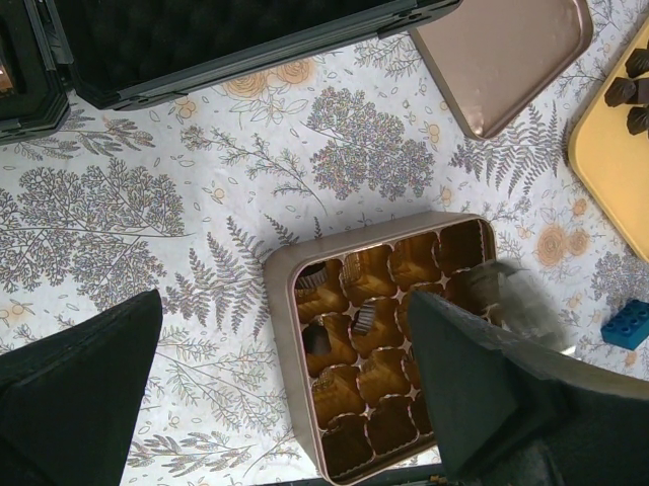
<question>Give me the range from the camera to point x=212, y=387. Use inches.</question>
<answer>13.3</answer>
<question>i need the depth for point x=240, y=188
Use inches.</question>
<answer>13.0</answer>
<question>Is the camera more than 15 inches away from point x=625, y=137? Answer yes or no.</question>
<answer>Yes.</answer>
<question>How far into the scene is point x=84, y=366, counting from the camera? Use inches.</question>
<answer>3.5</answer>
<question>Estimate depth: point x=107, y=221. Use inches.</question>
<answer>11.5</answer>
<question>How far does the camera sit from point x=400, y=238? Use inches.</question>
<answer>13.2</answer>
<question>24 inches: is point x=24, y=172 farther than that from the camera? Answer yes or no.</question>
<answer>No.</answer>
